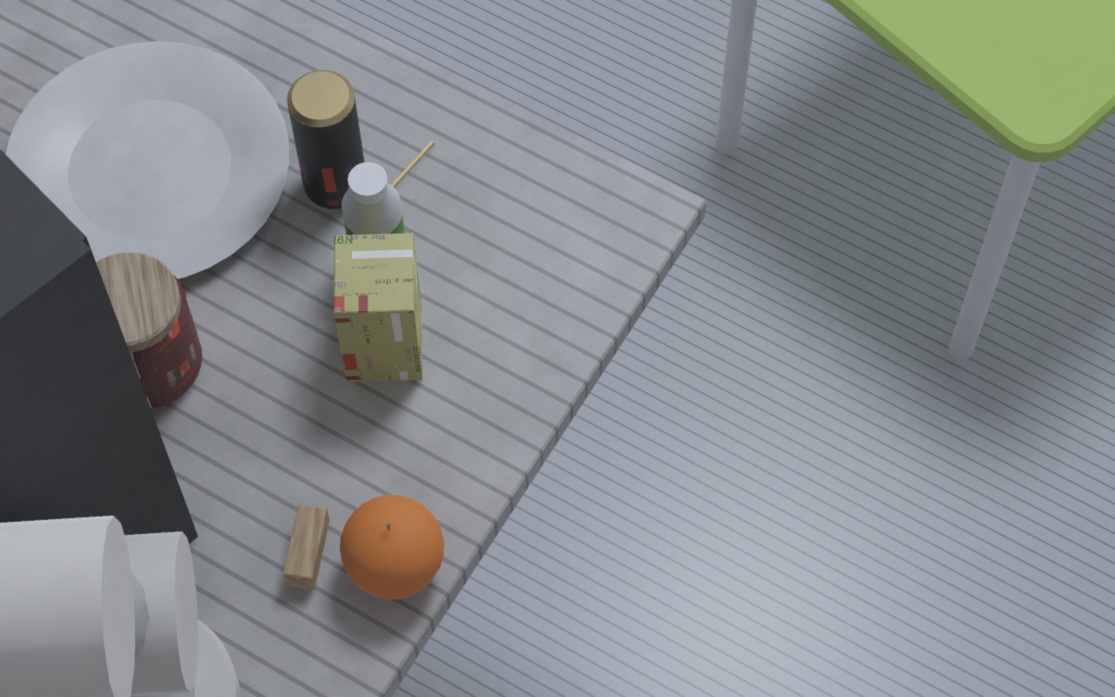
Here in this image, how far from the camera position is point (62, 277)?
1348 millimetres

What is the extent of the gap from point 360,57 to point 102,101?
0.222 m

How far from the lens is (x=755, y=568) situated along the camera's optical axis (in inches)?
98.02

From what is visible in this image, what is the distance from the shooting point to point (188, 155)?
1901 mm

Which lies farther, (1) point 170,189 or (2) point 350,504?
(1) point 170,189

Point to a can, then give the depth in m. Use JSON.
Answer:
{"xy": [325, 134], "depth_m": 1.775}

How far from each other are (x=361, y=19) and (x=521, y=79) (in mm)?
218

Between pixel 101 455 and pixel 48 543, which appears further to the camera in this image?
pixel 101 455

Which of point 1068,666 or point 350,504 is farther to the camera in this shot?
point 1068,666

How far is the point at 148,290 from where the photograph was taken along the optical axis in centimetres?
172.2

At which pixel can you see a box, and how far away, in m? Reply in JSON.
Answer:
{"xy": [378, 307], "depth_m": 1.705}

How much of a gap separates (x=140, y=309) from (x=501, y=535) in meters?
0.866

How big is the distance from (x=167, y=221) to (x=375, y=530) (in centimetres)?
36.2

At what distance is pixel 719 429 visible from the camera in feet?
8.419

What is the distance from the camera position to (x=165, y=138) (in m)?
1.909

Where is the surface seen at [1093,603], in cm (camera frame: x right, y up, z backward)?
(58.4, -27.8, -247.1)

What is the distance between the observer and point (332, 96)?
1773 millimetres

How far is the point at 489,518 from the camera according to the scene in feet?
5.758

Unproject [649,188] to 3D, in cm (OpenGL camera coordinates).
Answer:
(7.7, 13.3, -189.0)
